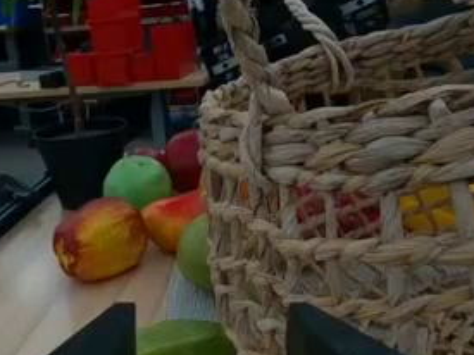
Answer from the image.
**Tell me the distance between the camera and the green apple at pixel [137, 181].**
Approx. 63 cm

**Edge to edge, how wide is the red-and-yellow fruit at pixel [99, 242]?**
Approx. 9 cm

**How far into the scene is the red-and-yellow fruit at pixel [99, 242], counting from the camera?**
Approx. 52 cm

